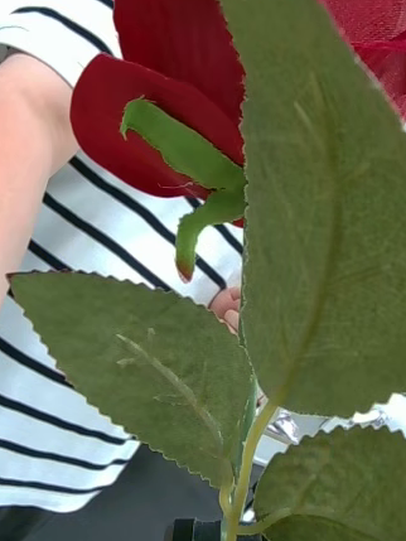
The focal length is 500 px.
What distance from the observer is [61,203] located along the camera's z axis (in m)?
0.545

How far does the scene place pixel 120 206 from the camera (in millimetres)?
559

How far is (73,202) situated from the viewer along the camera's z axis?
0.547 meters

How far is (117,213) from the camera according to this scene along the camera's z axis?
0.559m
